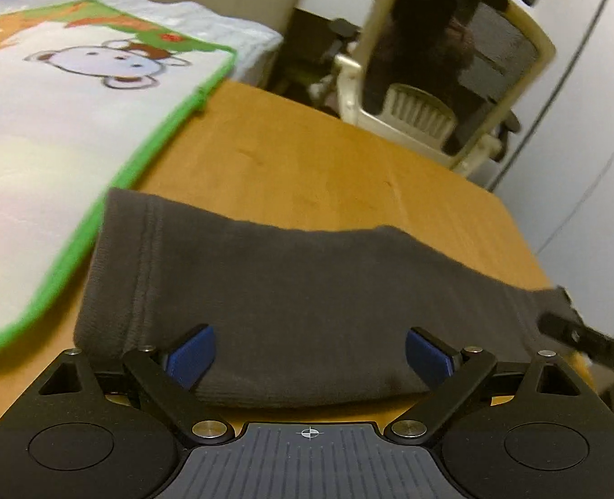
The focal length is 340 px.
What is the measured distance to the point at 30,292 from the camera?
0.447ft

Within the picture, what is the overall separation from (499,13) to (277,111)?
61.5 cm

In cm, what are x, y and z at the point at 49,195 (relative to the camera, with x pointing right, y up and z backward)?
(-18.4, 3.8, -18.1)

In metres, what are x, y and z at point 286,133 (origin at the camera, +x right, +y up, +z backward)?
(-0.027, 0.155, -0.422)

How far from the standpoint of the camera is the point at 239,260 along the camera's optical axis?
0.206 metres

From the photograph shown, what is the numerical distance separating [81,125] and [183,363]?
271 mm

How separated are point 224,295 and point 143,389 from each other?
0.114 meters

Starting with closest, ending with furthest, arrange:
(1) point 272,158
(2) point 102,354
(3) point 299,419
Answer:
(2) point 102,354 → (3) point 299,419 → (1) point 272,158

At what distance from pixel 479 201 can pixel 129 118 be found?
1.852 ft

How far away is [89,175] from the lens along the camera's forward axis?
0.210 meters

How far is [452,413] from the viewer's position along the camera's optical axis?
0.063 m

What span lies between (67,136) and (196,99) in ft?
0.561

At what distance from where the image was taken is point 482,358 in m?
0.085

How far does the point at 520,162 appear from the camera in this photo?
1031 millimetres

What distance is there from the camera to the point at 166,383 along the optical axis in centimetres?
7.4

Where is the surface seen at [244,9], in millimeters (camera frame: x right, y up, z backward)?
(-263, 994, -1095)

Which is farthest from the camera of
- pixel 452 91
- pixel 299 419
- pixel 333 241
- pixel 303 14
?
pixel 303 14

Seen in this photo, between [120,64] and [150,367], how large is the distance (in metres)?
0.478

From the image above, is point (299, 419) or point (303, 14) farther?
point (303, 14)

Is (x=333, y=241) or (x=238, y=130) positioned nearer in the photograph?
(x=333, y=241)

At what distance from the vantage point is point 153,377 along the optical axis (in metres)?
0.076

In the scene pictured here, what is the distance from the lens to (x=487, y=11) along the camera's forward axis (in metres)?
0.548

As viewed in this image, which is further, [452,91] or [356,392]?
[452,91]
